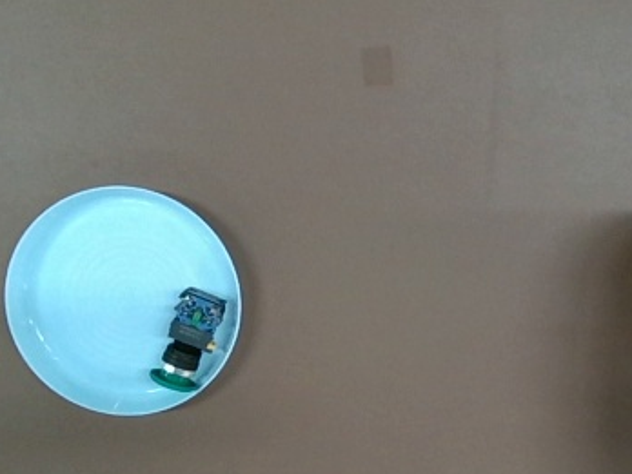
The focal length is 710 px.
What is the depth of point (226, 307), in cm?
56.7
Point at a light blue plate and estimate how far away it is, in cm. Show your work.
Location: (98, 273)
Edge pixels: (6, 301), (240, 301)
Apparent size = 240 - 6 = 234 px
Actual size ≈ 18.5 cm
Depth = focal length · actual size / apparent size = 710 · 18.5 / 234 = 56.1 cm
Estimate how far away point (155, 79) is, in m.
0.547
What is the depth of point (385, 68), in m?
0.552
